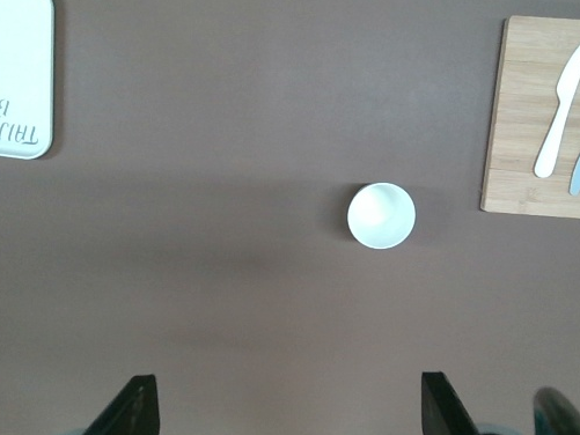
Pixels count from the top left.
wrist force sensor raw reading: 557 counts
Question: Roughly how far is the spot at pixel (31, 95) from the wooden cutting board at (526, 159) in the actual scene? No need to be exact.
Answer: Around 636 millimeters, point to point.

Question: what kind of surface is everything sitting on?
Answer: It's a plain, smooth grey-brown surface.

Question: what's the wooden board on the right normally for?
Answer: Cutting or serving food

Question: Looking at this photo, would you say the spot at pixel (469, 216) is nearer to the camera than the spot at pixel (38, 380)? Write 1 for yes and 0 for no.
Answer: 1

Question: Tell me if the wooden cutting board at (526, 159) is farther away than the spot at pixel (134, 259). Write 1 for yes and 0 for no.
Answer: 0

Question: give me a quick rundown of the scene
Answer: A small round white cup or bowl sits near the middle with lots of empty space around it. A wooden board with a white knife and part of another pale utensil is cut off at the right edge, and a white tray-like item with dark lettering is cut off at the top left. Dark gripper parts show along the bottom.

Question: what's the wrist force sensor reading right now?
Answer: 557 counts

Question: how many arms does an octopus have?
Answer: Eight

